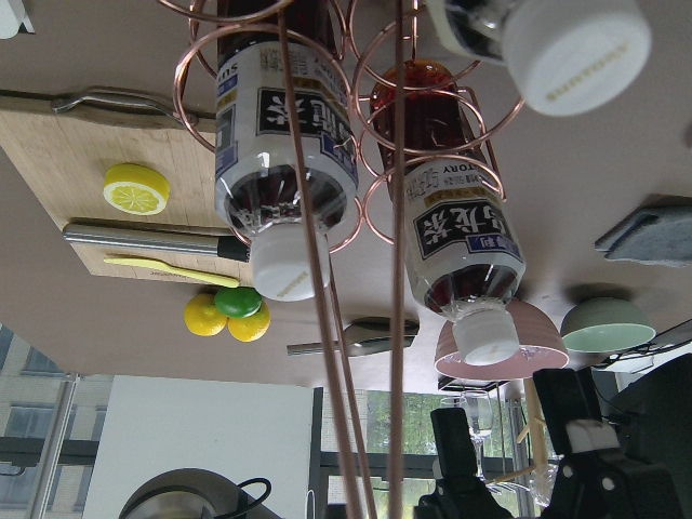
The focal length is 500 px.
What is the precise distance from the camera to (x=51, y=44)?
0.373m

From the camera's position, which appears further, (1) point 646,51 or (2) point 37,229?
(2) point 37,229

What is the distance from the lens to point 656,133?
444 mm

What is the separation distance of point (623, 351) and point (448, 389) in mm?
399

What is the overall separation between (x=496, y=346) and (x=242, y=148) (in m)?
0.161

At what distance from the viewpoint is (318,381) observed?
126.9cm

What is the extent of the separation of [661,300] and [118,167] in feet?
2.535

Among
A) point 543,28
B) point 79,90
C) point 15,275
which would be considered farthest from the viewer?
point 15,275

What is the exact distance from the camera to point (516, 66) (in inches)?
6.55

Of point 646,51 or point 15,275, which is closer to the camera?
point 646,51

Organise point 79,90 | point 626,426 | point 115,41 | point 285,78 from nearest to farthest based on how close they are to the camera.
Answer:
point 285,78 < point 115,41 < point 79,90 < point 626,426

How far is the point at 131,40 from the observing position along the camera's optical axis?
36.8 cm

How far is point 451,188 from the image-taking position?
293mm

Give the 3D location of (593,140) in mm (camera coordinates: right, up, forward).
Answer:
(223, 111, 454)

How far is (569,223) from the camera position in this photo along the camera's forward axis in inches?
22.87

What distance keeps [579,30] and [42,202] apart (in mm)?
556

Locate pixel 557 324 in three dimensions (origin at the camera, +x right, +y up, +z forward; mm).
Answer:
(364, -108, 868)

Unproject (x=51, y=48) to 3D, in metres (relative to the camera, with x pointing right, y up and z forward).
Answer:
(-0.222, 0.161, 0.376)

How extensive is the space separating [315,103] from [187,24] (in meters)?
0.174

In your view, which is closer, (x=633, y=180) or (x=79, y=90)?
(x=79, y=90)

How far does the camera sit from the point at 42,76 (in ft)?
1.313

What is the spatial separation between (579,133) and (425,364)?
0.750 metres

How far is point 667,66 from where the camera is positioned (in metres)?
0.377
